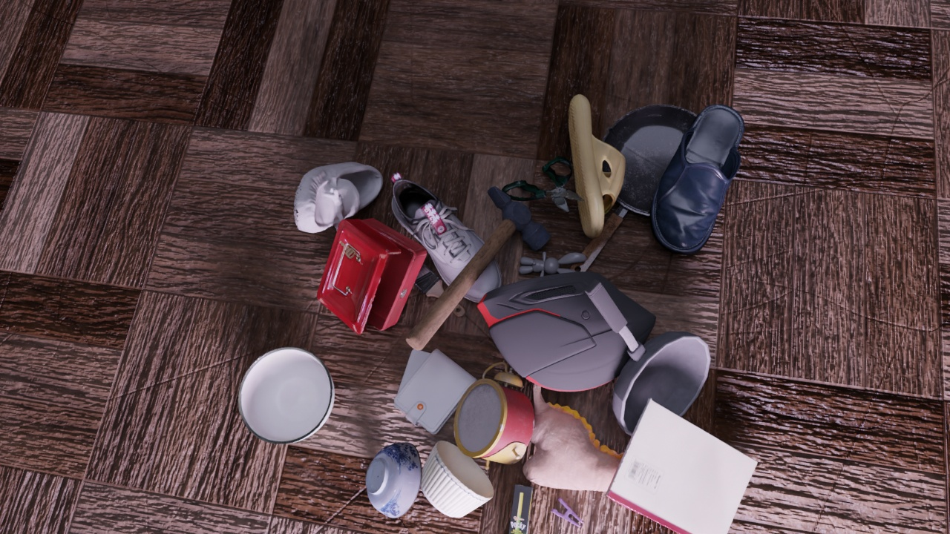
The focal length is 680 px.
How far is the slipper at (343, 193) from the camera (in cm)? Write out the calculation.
Opposite edges: (295, 224), (380, 172)
Actual size across the view ≈ 16.5 cm
Apparent size = √((380 - 295)² + (224 - 172)²) = 100 px
Depth = focal length × actual size / apparent size = 680 × 16.5 / 100 = 112.2 cm
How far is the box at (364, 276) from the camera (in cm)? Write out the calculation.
Opposite edges: (391, 228), (347, 326)
Actual size across the view ≈ 17.6 cm
Apparent size = √((391 - 347)² + (326 - 228)²) = 107 px
Depth = focal length × actual size / apparent size = 680 × 17.6 / 107 = 111.9 cm
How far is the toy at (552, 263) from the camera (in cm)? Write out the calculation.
Opposite edges: (519, 260), (586, 260)
Actual size across the view ≈ 11.1 cm
Apparent size = 586 - 519 = 67 px
Depth = focal length × actual size / apparent size = 680 × 11.1 / 67 = 112.7 cm
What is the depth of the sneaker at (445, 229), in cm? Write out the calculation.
Opposite edges: (394, 173), (485, 295)
Actual size across the view ≈ 25.2 cm
Apparent size = √((485 - 394)² + (295 - 173)²) = 152 px
Depth = focal length × actual size / apparent size = 680 × 25.2 / 152 = 112.7 cm
